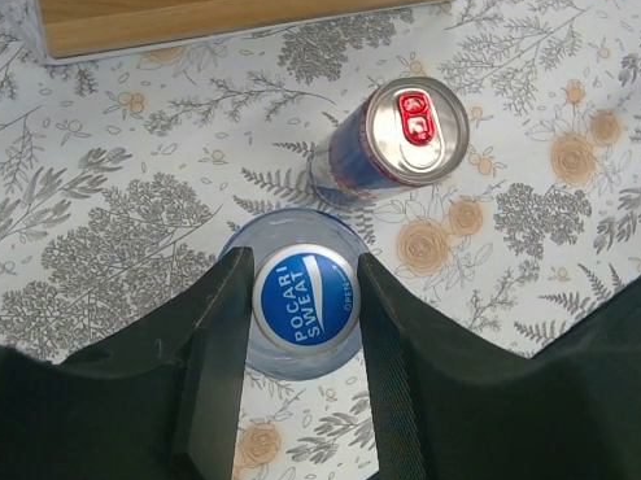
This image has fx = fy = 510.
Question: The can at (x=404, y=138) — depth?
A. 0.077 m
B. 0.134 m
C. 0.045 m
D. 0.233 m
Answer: D.

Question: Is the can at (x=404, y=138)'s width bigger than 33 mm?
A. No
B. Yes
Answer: B.

